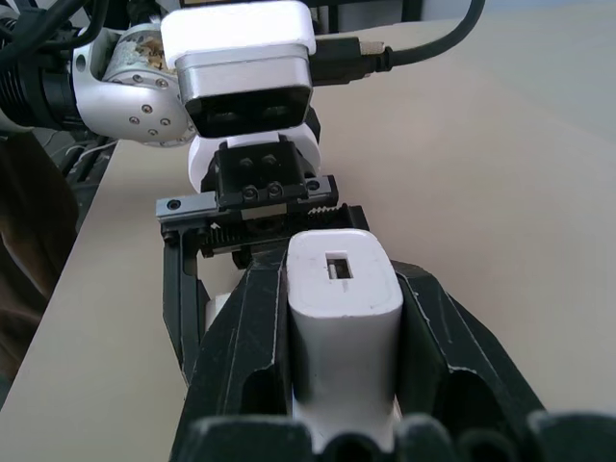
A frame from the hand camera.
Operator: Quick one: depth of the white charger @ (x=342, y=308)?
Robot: 6.9 centimetres or so.
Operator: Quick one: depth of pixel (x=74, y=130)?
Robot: 23.7 centimetres or so.
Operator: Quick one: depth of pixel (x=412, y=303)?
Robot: 7.0 centimetres or so.
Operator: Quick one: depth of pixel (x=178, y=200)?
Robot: 15.7 centimetres or so.
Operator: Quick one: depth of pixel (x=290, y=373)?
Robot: 7.1 centimetres or so.
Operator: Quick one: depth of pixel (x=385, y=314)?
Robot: 6.9 centimetres or so.
